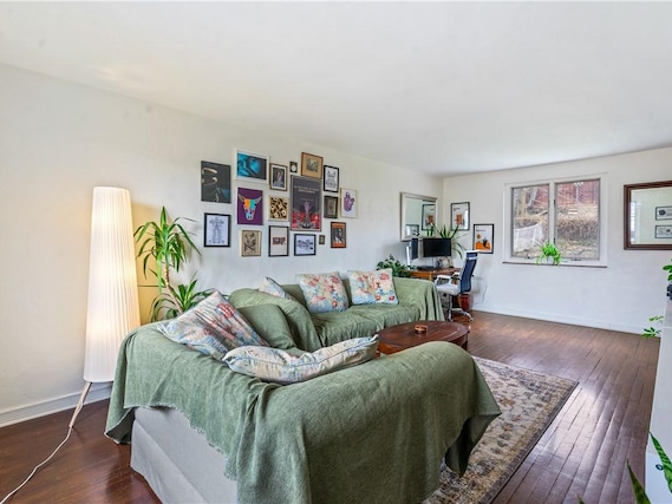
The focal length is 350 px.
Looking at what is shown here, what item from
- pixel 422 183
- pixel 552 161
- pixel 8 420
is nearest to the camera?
pixel 8 420

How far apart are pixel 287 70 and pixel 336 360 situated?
6.62ft

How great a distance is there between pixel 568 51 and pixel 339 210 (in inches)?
116

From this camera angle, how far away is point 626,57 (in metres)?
2.20

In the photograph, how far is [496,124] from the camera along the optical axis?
11.5 feet

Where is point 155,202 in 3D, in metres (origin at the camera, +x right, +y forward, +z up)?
(-1.58, 3.06, 0.43)

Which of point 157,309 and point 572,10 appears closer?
point 572,10

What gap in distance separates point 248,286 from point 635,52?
3.58 m

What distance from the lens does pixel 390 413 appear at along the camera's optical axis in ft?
3.94

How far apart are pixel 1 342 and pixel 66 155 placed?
4.52ft

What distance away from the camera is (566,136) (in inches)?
152

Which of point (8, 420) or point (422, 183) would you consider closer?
point (8, 420)

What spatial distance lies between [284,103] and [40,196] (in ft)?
6.38

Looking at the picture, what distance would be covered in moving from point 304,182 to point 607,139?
3524 mm

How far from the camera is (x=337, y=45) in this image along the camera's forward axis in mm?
2094

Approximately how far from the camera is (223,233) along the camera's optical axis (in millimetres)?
3502

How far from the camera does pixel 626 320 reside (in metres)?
4.62

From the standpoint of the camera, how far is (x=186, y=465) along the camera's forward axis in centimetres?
142

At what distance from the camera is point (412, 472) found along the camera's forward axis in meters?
1.30

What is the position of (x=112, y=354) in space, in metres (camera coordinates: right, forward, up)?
(-1.58, 2.48, -0.73)

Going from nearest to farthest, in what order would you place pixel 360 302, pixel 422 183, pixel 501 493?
1. pixel 501 493
2. pixel 360 302
3. pixel 422 183

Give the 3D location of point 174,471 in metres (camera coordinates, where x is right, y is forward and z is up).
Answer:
(-0.69, 1.49, -0.94)

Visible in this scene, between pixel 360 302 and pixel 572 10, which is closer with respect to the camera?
pixel 572 10
